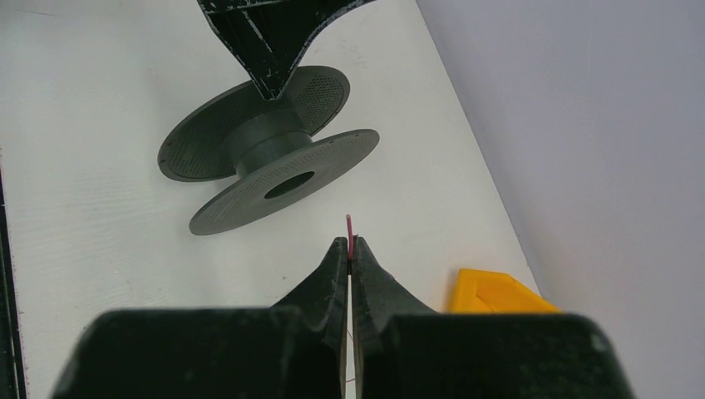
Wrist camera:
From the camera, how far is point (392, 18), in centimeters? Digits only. 72.8
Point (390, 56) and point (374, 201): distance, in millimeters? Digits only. 311
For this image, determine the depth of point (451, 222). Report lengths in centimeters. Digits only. 59.9
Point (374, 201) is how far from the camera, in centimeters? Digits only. 53.2
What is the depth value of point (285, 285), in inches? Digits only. 16.5
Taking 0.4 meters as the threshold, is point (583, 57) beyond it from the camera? yep
